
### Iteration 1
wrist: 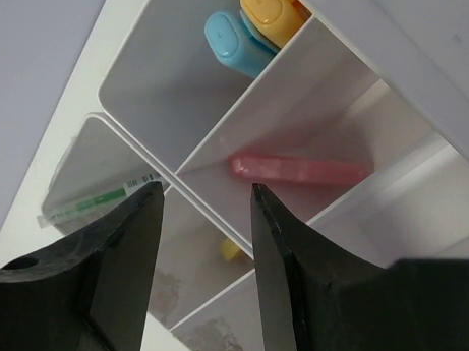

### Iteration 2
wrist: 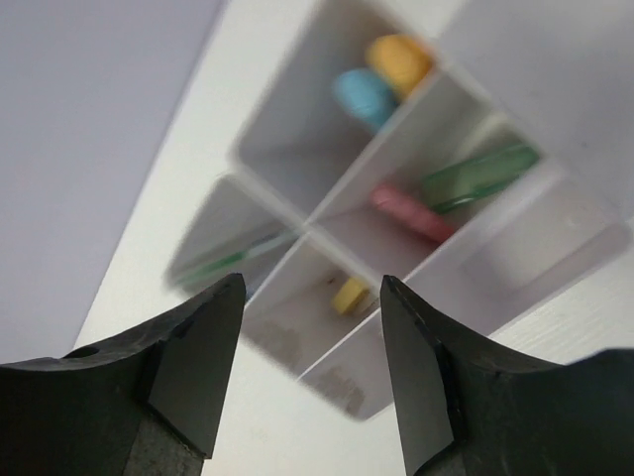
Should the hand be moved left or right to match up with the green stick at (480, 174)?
right
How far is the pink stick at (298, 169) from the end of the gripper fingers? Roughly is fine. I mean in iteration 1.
approx. 7 cm
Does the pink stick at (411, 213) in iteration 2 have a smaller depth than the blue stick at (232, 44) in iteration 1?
no
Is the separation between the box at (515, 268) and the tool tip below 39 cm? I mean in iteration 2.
yes
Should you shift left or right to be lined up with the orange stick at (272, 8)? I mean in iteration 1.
right
